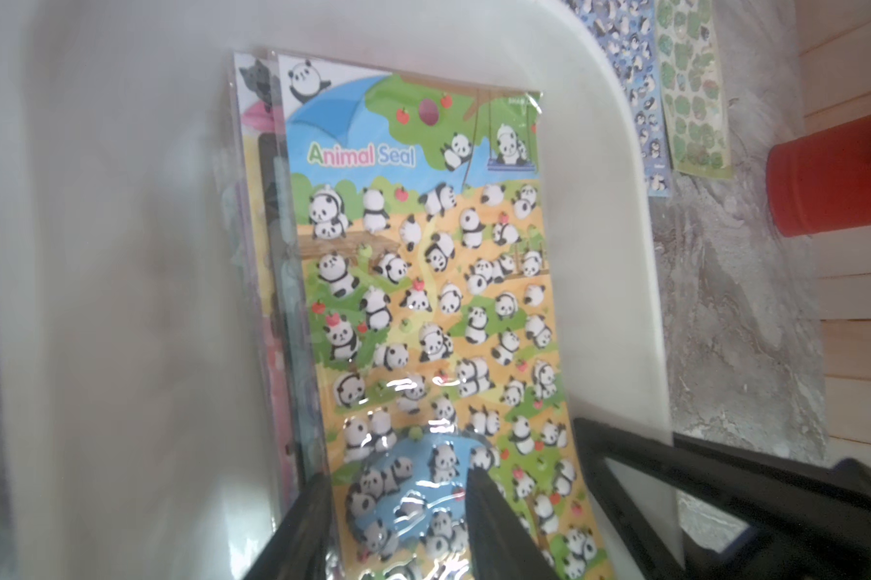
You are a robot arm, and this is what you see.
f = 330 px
Question: To center the gripper on the white storage box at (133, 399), go left or right?
Answer: left

Question: Could you work out how far sideways the hand needs to shift to line up with the panda sheet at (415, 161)? Give it in centimetres.
Answer: 0.5 right

Question: How much further along its pointing direction must the tool tip go to reach the level of the white storage box? Give it in centimetres.
Answer: 1.8

